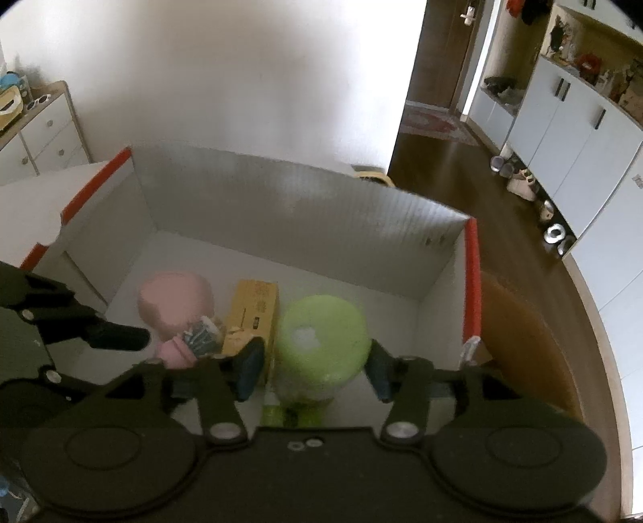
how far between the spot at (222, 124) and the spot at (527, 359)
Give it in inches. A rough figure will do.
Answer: 44 in
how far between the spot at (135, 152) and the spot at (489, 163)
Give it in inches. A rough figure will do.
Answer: 93 in
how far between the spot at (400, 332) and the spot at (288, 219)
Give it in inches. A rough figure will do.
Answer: 5 in
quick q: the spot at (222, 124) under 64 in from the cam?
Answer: Yep
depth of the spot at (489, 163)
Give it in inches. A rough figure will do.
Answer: 74 in
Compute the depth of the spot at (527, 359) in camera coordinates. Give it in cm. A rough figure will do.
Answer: 22 cm
